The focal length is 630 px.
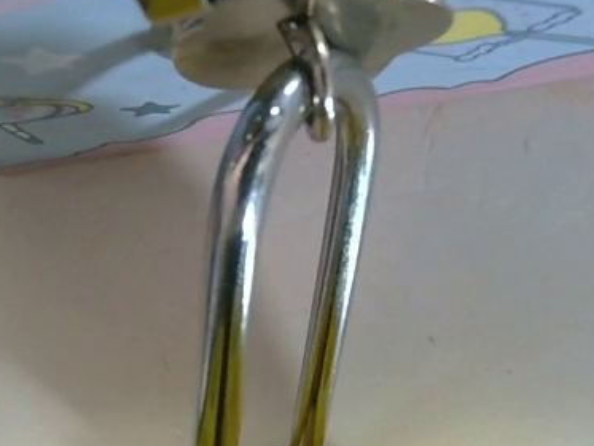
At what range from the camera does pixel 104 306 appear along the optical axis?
0.110 m

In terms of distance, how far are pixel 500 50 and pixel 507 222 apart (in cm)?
2.5

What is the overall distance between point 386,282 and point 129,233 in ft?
0.149

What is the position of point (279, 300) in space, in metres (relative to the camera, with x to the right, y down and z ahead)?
(-0.003, 0.012, 0.099)

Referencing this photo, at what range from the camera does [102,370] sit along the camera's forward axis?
11.0 cm

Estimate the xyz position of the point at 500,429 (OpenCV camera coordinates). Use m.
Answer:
(0.029, 0.029, 0.088)

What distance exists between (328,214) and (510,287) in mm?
28

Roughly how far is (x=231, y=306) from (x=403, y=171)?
4.5cm

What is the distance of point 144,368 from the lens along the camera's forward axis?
0.352 ft

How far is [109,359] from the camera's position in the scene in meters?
0.110

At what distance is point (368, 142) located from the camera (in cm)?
7.3

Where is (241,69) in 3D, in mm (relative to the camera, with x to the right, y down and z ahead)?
(-6, -16, 68)

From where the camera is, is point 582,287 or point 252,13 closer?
point 252,13

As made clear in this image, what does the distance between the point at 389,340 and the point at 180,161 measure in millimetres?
45

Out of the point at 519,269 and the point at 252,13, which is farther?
the point at 519,269

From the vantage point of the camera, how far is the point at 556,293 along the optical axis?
8.6cm

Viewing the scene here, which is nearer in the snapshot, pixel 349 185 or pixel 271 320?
pixel 349 185

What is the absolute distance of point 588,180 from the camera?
8.5 centimetres

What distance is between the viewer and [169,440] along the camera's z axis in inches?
4.15

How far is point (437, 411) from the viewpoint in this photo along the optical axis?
0.299ft

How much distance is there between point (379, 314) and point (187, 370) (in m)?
0.035
